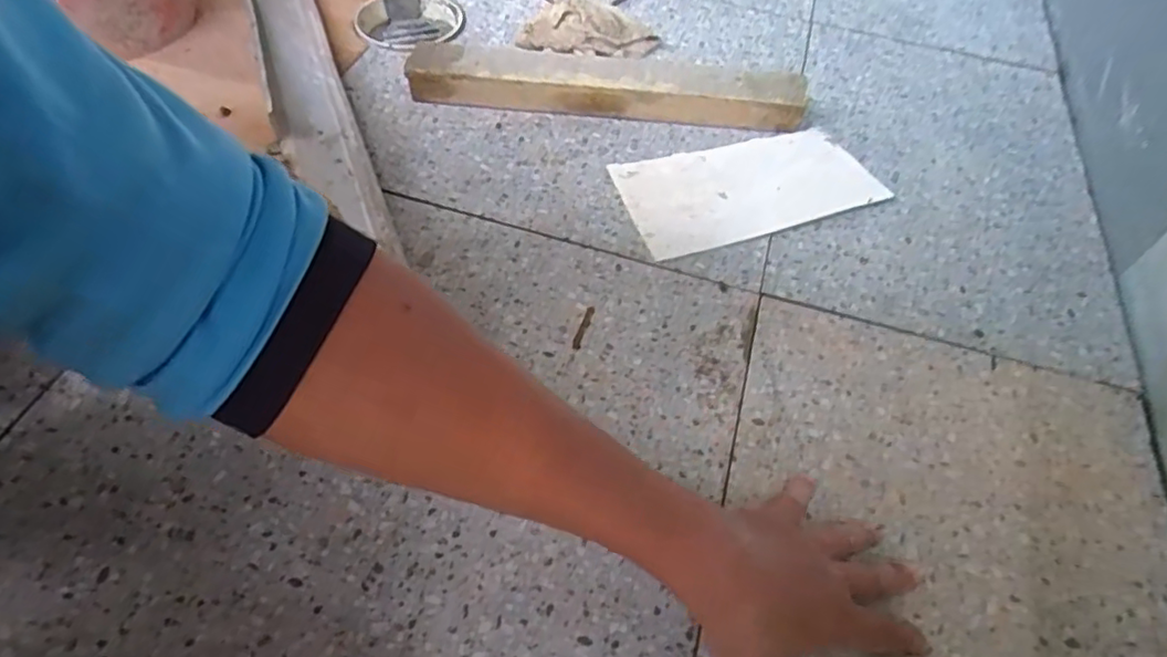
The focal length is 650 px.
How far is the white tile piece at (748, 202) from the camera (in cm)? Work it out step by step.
Edges: (633, 222), (878, 179)
Actual span ≈ 24.9 cm
Apparent span = √((878 - 633)² + (222 - 179)²) = 249 px
Depth = focal length × actual span / apparent span = 650 × 24.9 / 249 = 65.0 cm
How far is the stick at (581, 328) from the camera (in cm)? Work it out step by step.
Edges: (591, 306), (574, 350)
Actual span ≈ 4.0 cm
Apparent span = √((591 - 574)² + (350 - 306)²) = 47 px
Depth = focal length × actual span / apparent span = 650 × 4.0 / 47 = 55.3 cm
